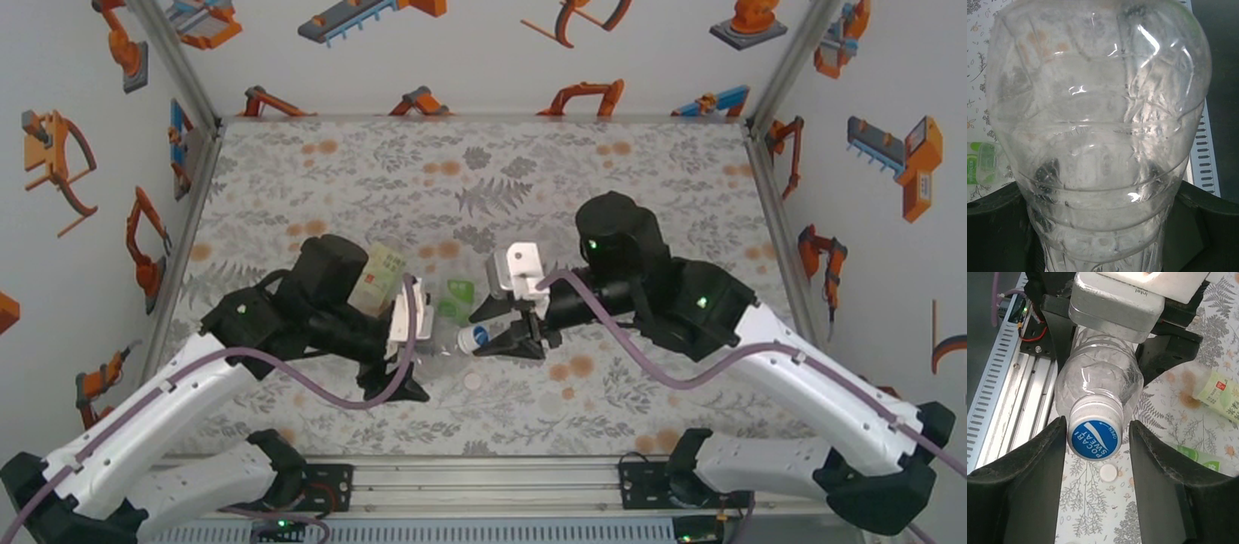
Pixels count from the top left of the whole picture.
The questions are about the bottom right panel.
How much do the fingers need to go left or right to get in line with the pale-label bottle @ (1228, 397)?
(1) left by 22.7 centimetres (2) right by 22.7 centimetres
2
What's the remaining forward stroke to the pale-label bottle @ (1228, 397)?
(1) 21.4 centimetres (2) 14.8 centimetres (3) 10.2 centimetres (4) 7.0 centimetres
1
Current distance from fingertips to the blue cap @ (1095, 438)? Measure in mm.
10 millimetres
